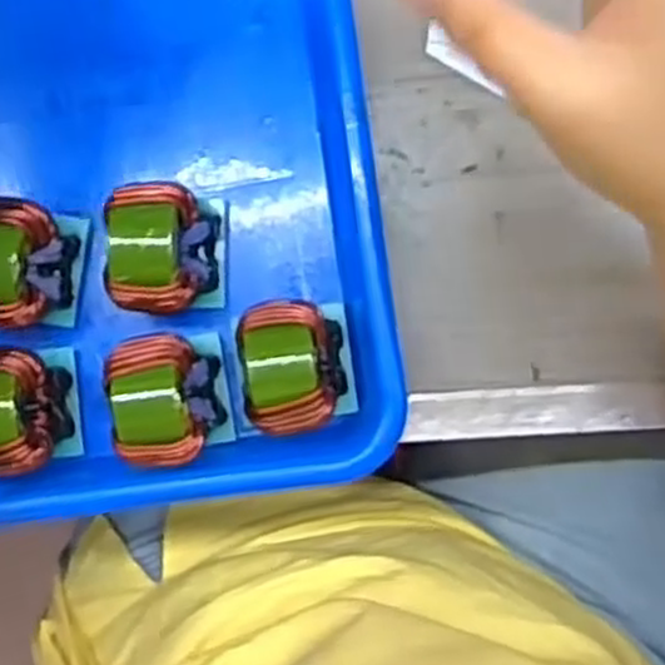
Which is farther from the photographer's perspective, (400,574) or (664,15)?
(400,574)

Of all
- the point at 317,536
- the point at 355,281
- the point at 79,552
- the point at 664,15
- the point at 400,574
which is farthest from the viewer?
the point at 79,552

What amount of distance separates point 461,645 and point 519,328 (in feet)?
0.418

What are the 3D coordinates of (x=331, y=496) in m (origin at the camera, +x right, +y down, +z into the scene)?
(-0.001, 0.087, 0.502)

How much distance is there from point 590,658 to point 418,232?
0.193 m

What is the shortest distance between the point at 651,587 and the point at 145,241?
12.83 inches

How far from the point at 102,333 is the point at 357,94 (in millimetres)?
142

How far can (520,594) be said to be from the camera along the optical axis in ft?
1.387

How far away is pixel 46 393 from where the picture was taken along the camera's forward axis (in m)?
0.380

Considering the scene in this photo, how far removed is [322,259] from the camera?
1.266 feet

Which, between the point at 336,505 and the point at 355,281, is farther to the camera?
the point at 336,505

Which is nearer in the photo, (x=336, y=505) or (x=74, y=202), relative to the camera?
(x=74, y=202)

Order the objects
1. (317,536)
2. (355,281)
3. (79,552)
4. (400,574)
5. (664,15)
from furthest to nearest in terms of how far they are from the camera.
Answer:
(79,552)
(317,536)
(400,574)
(355,281)
(664,15)

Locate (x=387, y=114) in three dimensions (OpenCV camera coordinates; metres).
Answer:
(0.022, -0.087, 0.385)

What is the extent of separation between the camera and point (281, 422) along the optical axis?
351mm

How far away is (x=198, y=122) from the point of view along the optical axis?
0.400 m

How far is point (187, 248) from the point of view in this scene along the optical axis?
1.212ft

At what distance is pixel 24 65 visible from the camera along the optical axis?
404 millimetres

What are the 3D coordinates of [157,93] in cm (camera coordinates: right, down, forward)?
(-7.4, -10.1, 40.3)

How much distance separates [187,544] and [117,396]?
0.176 metres

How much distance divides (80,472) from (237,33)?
7.62 inches

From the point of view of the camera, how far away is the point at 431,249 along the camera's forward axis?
1.289 ft

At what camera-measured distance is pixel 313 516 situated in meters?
0.487
